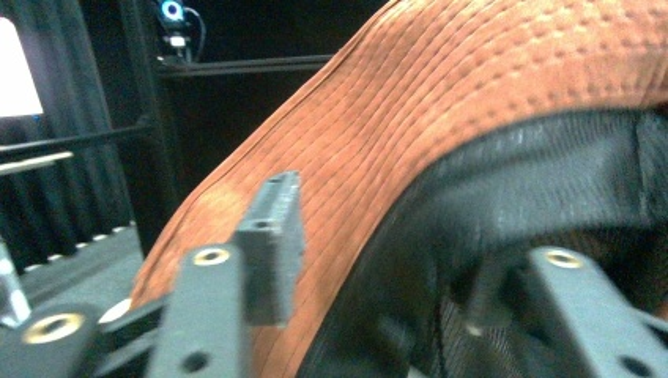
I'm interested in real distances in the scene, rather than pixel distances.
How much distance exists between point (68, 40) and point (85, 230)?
1098 millimetres

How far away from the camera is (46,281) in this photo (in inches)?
68.76

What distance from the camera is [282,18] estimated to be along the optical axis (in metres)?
1.19

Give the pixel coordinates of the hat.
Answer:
[487, 95]

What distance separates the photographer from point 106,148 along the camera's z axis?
2.10 meters

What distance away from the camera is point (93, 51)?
1.09 m

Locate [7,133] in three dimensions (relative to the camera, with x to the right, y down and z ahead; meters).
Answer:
(-1.599, -0.276, 1.662)

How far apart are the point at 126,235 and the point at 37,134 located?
759 millimetres

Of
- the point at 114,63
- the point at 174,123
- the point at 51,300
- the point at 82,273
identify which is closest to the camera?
the point at 114,63

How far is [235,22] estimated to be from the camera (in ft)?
3.97

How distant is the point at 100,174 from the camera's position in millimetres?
2093

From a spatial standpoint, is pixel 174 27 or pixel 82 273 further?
pixel 82 273

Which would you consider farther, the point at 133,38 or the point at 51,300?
the point at 51,300

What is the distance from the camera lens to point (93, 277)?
176.9 centimetres

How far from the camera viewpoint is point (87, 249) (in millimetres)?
2065

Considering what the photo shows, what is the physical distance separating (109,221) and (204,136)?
133.1 cm

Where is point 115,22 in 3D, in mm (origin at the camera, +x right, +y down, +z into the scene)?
(-729, -557, 1132)

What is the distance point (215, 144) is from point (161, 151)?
194mm
